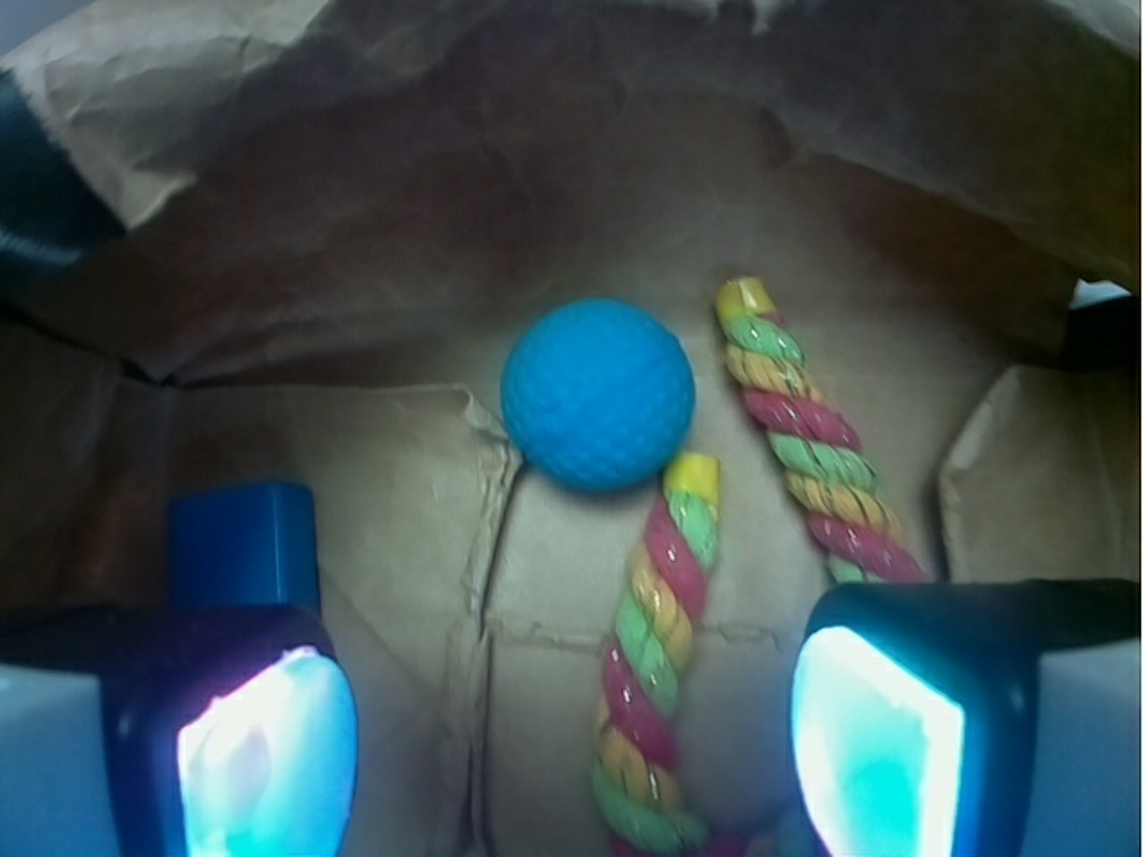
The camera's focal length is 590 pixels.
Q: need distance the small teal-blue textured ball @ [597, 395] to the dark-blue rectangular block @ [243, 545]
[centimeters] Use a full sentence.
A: As the crow flies, the small teal-blue textured ball @ [597, 395] to the dark-blue rectangular block @ [243, 545] is 8.6 cm.
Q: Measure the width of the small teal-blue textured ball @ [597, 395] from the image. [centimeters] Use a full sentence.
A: The width of the small teal-blue textured ball @ [597, 395] is 3.8 cm.
